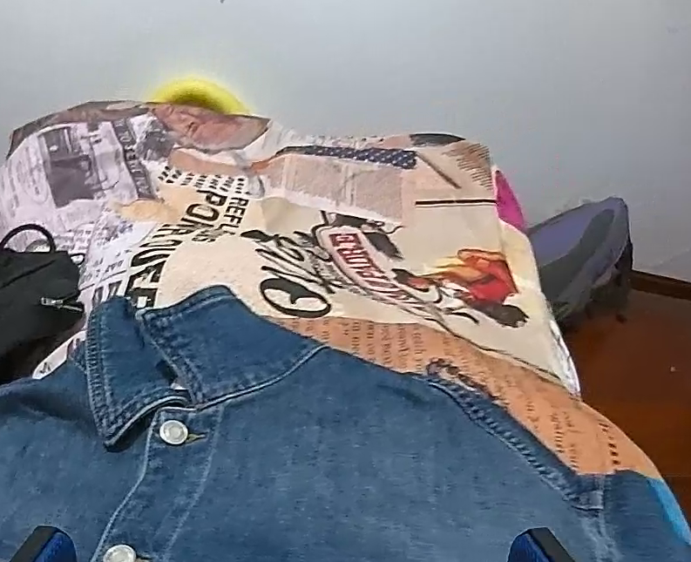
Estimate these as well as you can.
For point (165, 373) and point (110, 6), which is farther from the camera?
point (110, 6)
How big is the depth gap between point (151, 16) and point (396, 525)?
106 cm
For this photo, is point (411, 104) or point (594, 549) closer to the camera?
point (594, 549)
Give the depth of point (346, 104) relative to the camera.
148 cm
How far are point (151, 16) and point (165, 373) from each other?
132 cm
